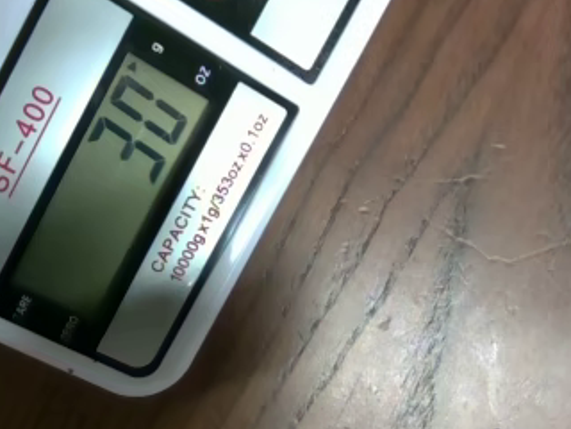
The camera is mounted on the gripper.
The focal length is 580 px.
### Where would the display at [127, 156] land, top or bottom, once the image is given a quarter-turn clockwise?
top

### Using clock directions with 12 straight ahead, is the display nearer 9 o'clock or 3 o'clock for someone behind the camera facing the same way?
9 o'clock

